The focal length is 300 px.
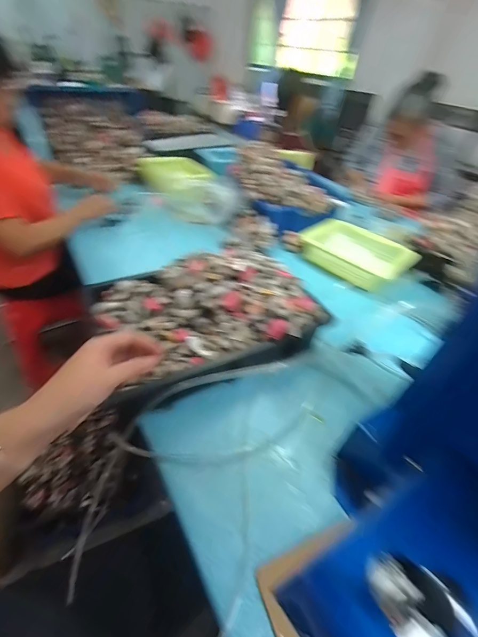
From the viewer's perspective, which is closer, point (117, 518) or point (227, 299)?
point (227, 299)

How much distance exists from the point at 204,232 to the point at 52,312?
3.375ft

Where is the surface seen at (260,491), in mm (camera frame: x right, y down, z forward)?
(32, 262, 452)

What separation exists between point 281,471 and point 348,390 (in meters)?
0.187

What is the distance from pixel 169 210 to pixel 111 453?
871 mm

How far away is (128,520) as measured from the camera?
2.982 ft

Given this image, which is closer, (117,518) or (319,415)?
(319,415)

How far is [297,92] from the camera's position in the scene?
5.834ft

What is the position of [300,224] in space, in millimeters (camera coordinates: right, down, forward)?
(203, -312, 992)

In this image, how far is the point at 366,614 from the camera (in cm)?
14.5

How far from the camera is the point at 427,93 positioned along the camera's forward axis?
1276 mm

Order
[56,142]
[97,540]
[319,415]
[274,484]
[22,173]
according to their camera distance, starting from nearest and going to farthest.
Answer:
[274,484], [319,415], [97,540], [22,173], [56,142]

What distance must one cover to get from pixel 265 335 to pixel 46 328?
62.02 inches

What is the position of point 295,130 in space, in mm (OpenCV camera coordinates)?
(367, -1213, 1922)

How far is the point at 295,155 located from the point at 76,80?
1.732m

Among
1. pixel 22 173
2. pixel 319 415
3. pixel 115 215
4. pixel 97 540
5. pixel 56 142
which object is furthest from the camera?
pixel 56 142

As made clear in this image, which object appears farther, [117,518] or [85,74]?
[85,74]

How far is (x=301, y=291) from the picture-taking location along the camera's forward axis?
625mm

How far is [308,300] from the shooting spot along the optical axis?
1.957 feet

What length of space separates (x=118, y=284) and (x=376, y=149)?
1552mm

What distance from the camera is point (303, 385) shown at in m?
0.569

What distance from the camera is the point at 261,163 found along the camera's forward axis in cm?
108.6

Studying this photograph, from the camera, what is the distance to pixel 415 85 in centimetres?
128.2
